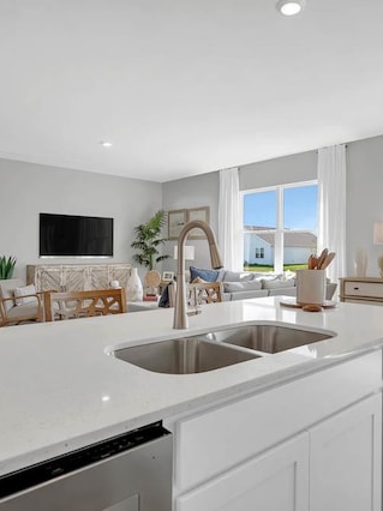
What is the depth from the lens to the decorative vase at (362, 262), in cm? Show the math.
Opposite edges: (361, 248), (361, 277)
Actual size parallel to the image plane ≈ 36.2 cm
Size in the image = 277 − 248 = 29 px
Focal length ≈ 410 px
Distance from the camera = focal length × actual size / size in the image = 410 × 36.2 / 29 = 511.8 cm
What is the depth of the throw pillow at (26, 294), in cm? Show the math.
Opposite edges: (13, 295), (36, 295)
Actual size parallel to the image plane ≈ 30.6 cm
Size in the image = 36 − 13 = 23 px
Distance from the camera = focal length × actual size / size in the image = 410 × 30.6 / 23 = 545.5 cm
